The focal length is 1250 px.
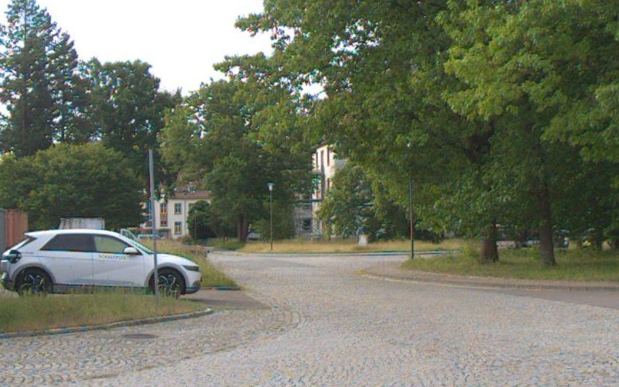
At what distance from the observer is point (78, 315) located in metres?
21.8

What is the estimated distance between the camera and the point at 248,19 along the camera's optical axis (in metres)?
44.7

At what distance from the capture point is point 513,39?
108 ft

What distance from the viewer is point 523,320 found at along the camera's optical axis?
21.7m

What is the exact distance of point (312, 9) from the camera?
40220mm

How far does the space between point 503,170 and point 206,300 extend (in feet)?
42.7

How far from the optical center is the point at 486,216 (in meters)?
41.9

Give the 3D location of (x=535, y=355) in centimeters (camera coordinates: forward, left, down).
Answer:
(1516, -276, 189)

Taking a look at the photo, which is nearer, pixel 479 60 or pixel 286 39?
pixel 479 60

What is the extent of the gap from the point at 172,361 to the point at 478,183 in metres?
25.6

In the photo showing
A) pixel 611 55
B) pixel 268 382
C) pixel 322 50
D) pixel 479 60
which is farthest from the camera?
pixel 322 50

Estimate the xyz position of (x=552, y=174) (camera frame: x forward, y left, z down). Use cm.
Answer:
(3910, -759, -57)

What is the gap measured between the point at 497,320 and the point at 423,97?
81.0 ft

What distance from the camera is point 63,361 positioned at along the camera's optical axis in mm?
16929

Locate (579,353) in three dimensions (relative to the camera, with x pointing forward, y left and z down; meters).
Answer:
(15.39, -3.35, 1.88)

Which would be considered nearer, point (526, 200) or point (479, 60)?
point (479, 60)

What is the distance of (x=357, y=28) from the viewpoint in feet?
157

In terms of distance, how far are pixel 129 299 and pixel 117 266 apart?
4156 millimetres

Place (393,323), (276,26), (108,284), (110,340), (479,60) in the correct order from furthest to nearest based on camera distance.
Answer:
(276,26) > (479,60) > (108,284) > (393,323) > (110,340)

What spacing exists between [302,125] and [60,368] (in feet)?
97.6

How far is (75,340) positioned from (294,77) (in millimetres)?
28828

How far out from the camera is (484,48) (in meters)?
33.5

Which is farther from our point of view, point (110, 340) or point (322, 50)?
point (322, 50)
